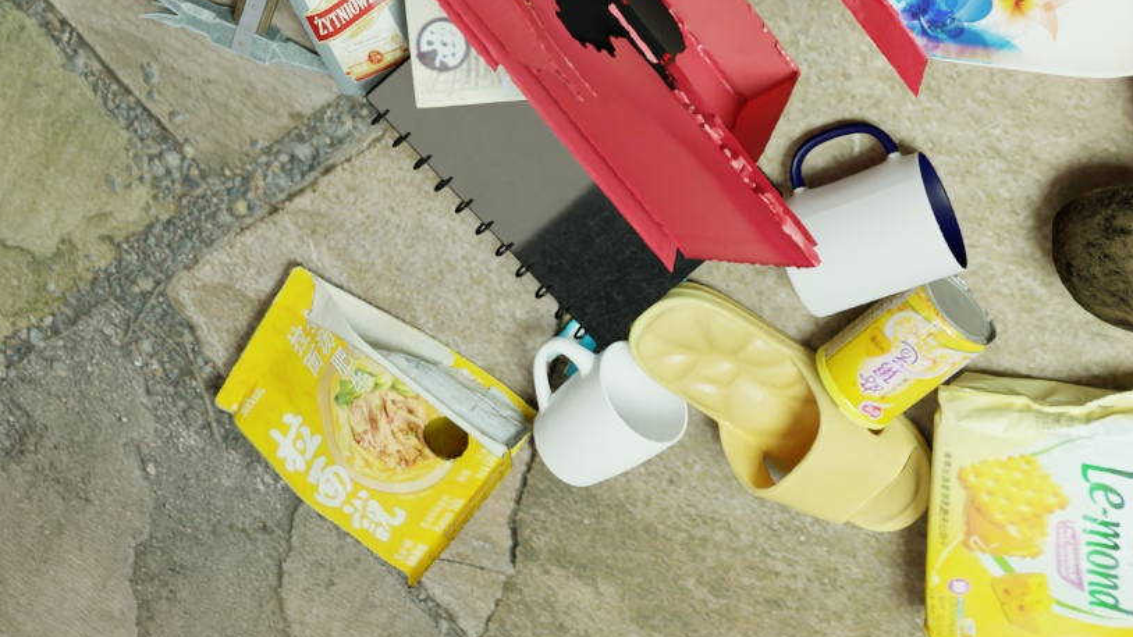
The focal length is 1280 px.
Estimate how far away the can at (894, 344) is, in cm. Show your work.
Edge pixels: (832, 400), (972, 295)
True span ≈ 11.6 cm
Span in pixels = sqrt((972 - 832)^2 + (400 - 295)^2) = 175 px
Depth = focal length * true span / span in pixels = 1280 * 11.6 / 175 = 84.8 cm
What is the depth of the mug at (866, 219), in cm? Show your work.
Edge pixels: (847, 121), (847, 310)
True span ≈ 12.1 cm
Span in pixels = 310 - 121 = 189 px
Depth = focal length * true span / span in pixels = 1280 * 12.1 / 189 = 81.9 cm
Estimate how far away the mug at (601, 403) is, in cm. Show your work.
Edge pixels: (534, 418), (688, 418)
True span ≈ 11.1 cm
Span in pixels = 688 - 534 = 154 px
Depth = focal length * true span / span in pixels = 1280 * 11.1 / 154 = 92.3 cm
